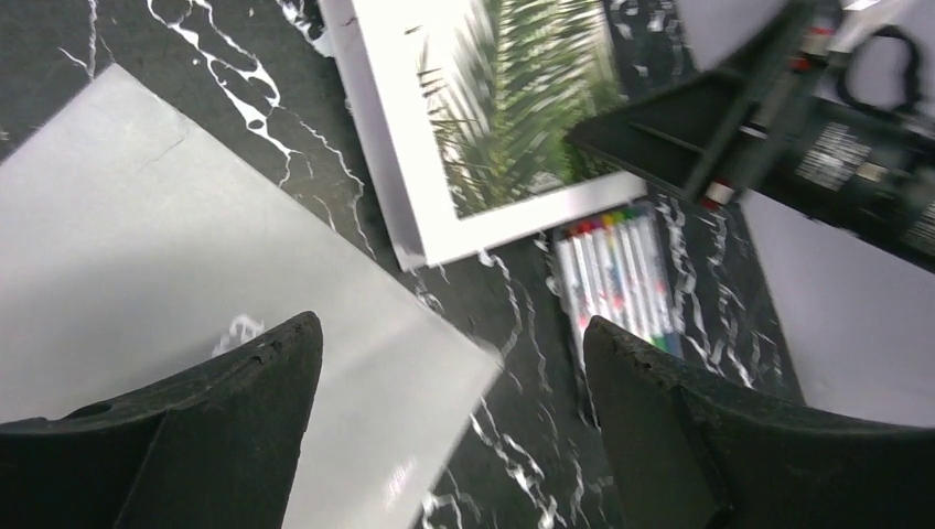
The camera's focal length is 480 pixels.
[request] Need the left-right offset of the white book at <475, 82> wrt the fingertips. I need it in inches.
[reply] right: 0.4
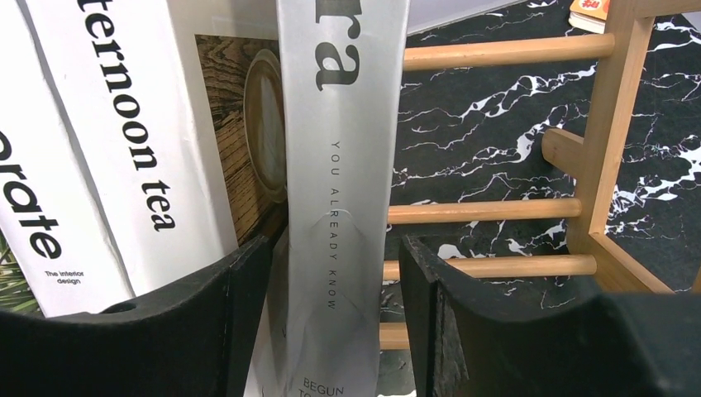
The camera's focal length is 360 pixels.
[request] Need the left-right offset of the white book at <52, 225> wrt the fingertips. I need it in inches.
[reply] left: 3.7
